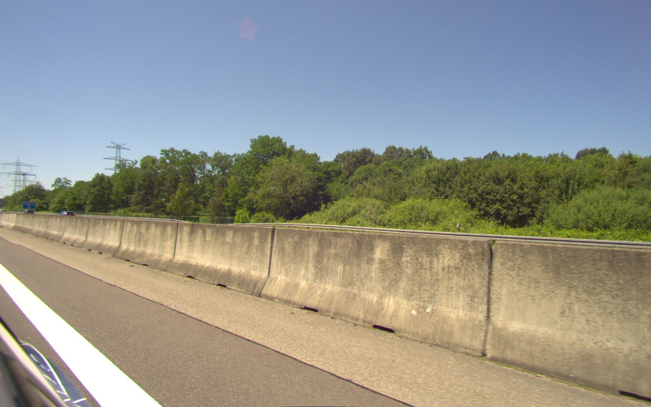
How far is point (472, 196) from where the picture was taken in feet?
123

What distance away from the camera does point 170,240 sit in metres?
8.25

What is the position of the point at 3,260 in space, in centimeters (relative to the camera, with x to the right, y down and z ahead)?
(-904, 161, 965)

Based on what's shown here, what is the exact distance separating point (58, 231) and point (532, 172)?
132 feet

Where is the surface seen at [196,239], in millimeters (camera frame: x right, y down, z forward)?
(-2762, 795, 7508)

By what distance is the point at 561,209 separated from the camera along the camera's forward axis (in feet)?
91.9

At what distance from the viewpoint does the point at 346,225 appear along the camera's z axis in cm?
3452

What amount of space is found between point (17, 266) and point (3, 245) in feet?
24.0

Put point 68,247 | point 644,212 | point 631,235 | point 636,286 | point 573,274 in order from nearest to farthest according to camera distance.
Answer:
point 636,286, point 573,274, point 68,247, point 631,235, point 644,212

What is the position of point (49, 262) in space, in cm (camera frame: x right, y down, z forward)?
(-726, 157, 906)

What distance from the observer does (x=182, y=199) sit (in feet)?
206

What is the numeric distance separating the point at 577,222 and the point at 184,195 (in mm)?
58874

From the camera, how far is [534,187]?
3478 cm

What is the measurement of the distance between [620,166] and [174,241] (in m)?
67.9

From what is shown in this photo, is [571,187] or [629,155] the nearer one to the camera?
[571,187]

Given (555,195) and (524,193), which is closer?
(555,195)

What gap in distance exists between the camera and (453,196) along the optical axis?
39.1 meters

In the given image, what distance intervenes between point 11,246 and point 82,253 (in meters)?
4.48

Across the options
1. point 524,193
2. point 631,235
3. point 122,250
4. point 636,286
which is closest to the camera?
point 636,286

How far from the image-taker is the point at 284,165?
6426 centimetres

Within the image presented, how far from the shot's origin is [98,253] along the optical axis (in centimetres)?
1116

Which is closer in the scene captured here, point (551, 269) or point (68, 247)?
point (551, 269)

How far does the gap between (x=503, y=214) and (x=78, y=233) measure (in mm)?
36493
